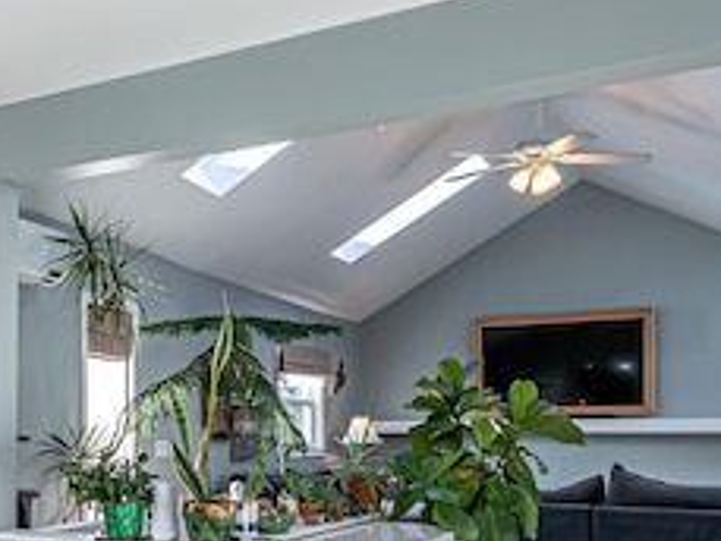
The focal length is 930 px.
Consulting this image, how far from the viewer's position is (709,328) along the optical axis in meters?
9.45

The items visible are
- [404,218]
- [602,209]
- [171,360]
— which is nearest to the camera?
[171,360]

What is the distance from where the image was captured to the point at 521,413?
14.4 feet

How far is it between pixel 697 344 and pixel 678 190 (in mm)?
1691

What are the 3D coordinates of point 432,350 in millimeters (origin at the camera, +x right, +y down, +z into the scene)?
(674, 861, 9958)

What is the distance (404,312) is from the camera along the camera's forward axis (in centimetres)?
1017

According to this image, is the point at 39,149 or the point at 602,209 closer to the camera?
the point at 39,149

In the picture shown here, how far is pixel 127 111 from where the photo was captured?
11.0 feet

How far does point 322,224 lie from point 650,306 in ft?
12.7

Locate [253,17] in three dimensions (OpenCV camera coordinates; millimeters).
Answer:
(-353, -770, 3011)

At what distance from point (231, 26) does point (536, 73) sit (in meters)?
0.93

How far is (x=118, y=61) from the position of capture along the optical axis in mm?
3242

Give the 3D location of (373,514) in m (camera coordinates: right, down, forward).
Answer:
(0.05, 1.18, 4.48)

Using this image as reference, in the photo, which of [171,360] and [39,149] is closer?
[39,149]

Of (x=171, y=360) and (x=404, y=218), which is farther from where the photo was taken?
(x=404, y=218)

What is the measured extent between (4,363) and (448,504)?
2.02 metres

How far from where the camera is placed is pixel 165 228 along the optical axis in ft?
18.6

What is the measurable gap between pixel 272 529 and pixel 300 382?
531 centimetres

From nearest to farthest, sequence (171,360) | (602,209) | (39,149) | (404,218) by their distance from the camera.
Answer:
(39,149), (171,360), (404,218), (602,209)

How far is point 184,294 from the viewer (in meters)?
6.45

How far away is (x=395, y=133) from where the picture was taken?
6.17m

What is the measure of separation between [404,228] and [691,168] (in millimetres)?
2167

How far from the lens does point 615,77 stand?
9.55ft
